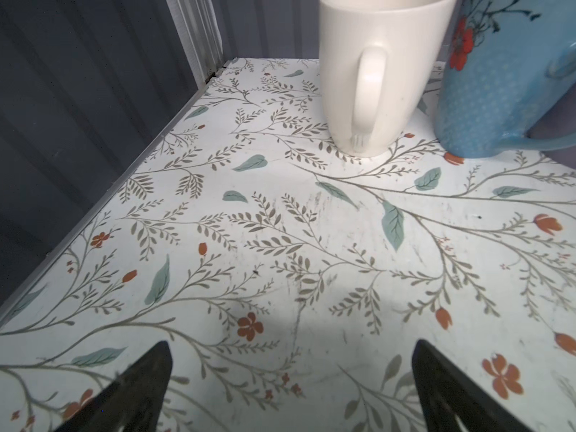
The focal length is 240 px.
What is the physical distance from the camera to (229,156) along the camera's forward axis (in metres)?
0.233

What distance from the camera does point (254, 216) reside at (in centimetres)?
18.7

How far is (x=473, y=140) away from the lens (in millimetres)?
182

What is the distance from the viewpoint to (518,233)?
0.156m

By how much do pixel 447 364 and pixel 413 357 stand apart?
17 mm

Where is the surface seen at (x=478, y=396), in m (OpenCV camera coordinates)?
(0.053, 0.047, 0.066)

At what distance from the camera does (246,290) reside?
153mm

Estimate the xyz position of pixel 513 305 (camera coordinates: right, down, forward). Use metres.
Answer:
(0.125, 0.046, 0.132)

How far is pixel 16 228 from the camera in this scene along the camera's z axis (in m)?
0.218

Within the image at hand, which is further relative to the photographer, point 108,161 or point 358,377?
point 108,161

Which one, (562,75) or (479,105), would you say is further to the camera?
(479,105)

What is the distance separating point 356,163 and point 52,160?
0.287 m

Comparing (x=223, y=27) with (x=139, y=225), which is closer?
(x=139, y=225)

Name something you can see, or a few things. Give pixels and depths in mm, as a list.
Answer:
- floral table [282, 243]: 170 mm

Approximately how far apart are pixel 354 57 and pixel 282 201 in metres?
0.102

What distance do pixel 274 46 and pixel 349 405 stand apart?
0.438 metres

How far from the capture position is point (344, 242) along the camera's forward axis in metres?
0.165

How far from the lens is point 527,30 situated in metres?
0.124
